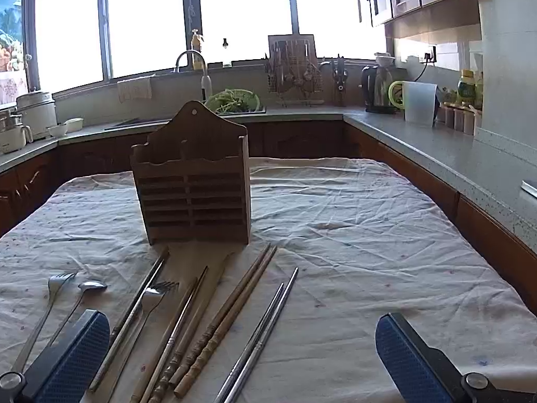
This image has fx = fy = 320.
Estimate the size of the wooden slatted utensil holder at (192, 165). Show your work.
True span: about 19.1 cm
Edges: (189, 102), (191, 239)
Span in the image = sqrt((191 - 189)^2 + (239 - 102)^2) = 137 px
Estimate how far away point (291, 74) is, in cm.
159.0
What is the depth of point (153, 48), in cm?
191.4
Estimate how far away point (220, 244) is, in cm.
42.1
